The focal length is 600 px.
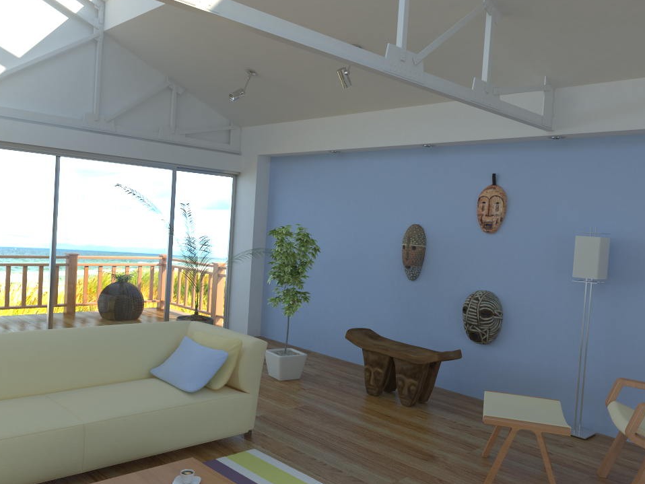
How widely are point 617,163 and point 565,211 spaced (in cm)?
50

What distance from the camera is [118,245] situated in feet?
20.9

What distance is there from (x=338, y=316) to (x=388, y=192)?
4.74 feet

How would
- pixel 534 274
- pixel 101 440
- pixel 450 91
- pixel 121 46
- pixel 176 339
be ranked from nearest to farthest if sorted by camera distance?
pixel 101 440 < pixel 450 91 < pixel 176 339 < pixel 534 274 < pixel 121 46

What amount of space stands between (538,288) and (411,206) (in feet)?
4.82

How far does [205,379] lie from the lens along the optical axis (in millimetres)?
3584

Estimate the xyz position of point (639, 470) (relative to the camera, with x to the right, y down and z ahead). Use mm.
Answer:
(1637, 1177, 3089)

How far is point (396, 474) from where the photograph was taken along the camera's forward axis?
11.3 ft

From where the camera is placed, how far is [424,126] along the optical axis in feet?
17.7

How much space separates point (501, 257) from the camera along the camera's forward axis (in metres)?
5.04

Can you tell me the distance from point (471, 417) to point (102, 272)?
3983 mm

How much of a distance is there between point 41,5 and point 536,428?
5634 mm

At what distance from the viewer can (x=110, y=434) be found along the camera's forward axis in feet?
10.2

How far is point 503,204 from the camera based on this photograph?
501 centimetres

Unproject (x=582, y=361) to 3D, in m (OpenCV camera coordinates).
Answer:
(1.97, 0.91, 4.54)

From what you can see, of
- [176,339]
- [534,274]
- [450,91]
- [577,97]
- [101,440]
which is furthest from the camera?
[534,274]

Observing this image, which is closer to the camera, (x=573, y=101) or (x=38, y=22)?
(x=573, y=101)

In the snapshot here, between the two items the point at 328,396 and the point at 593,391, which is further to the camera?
the point at 328,396

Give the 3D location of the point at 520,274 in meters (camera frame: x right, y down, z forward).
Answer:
(1.63, 0.27, 4.92)

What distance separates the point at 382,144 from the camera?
5748mm

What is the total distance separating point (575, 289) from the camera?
460 centimetres

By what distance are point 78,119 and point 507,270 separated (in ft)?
14.3

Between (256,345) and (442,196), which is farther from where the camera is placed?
(442,196)
